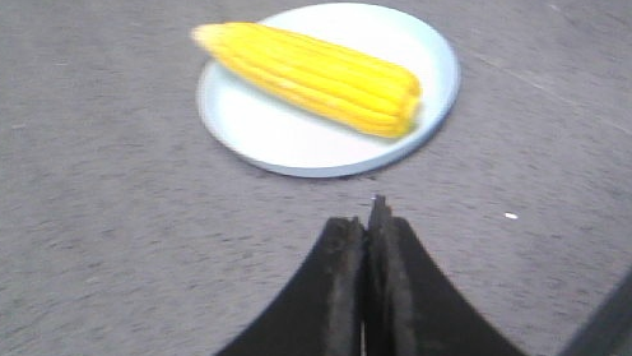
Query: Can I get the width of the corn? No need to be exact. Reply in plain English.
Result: That'd be about 5 centimeters.
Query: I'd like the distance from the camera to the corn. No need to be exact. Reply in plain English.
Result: About 39 centimeters.
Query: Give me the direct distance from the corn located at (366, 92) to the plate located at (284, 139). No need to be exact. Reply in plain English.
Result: 7 centimeters
